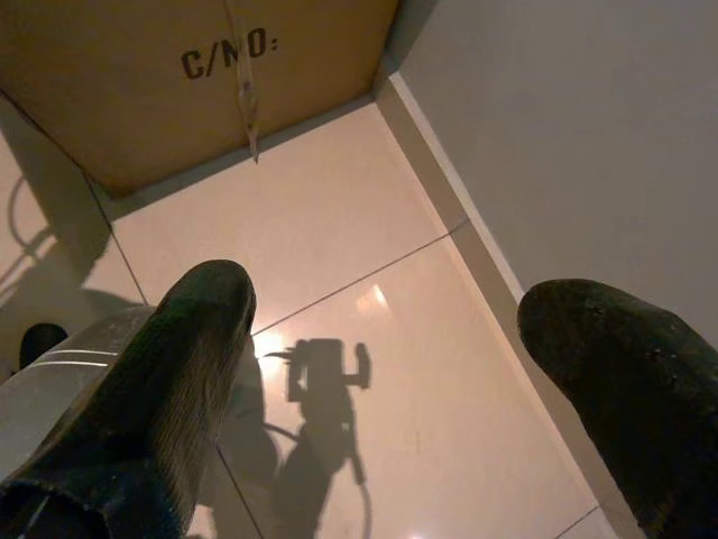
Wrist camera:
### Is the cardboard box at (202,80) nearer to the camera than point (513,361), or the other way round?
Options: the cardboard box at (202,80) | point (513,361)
the cardboard box at (202,80)

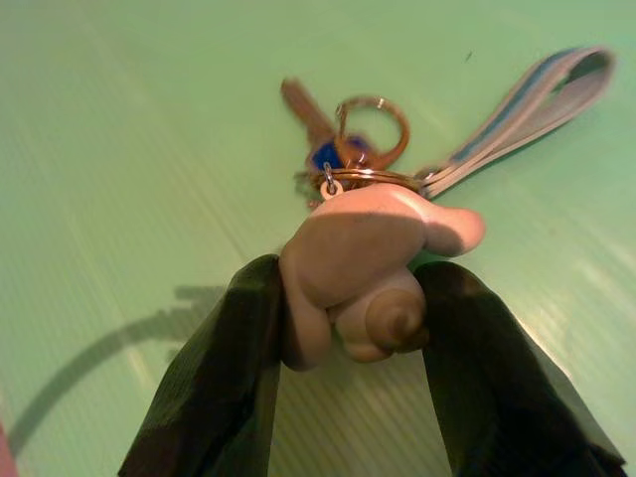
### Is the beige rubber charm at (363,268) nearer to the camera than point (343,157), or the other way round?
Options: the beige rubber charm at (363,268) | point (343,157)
the beige rubber charm at (363,268)

